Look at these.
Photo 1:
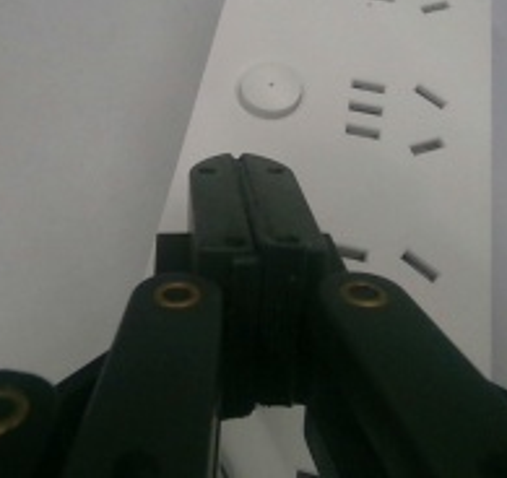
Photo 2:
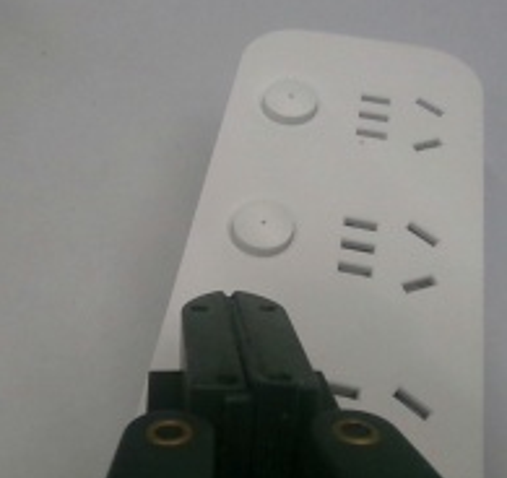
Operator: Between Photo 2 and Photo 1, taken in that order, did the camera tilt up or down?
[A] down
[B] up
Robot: A
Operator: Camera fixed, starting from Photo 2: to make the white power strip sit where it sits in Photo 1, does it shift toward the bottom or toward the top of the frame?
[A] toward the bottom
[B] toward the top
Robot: B
